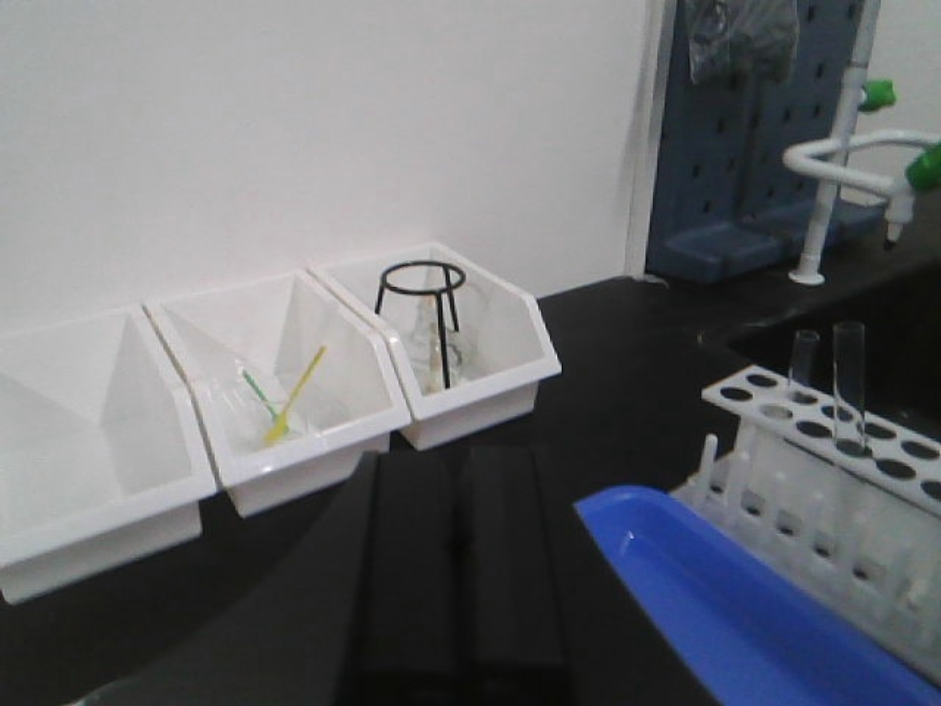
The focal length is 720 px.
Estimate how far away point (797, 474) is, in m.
0.506
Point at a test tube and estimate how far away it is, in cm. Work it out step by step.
Position in the image: (847, 331)
Edge pixels: (850, 321), (850, 455)
Span in the image = 455 - 321 = 134 px
Real span ≈ 9.0 cm
Depth = focal length × real span / span in the image = 720 × 9.0 / 134 = 48.4 cm
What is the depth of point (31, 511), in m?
0.571
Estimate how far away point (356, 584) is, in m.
0.083
